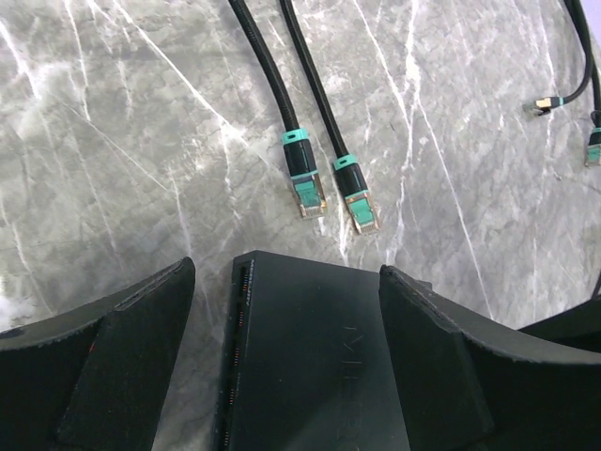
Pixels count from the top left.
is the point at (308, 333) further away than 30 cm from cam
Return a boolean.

False

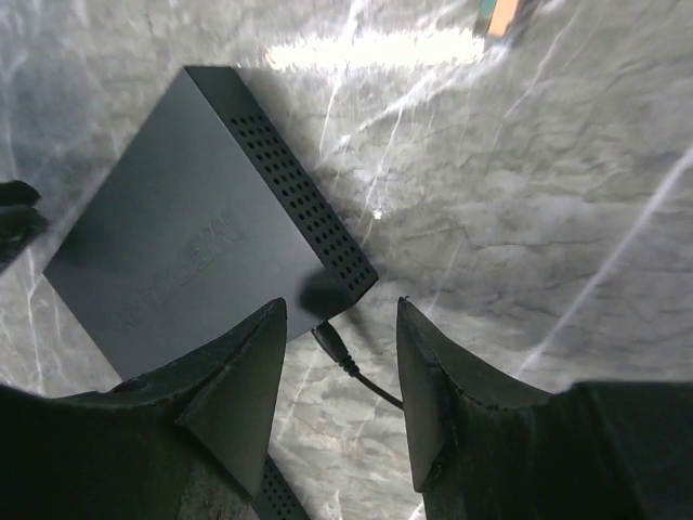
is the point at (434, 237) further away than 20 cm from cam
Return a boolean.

False

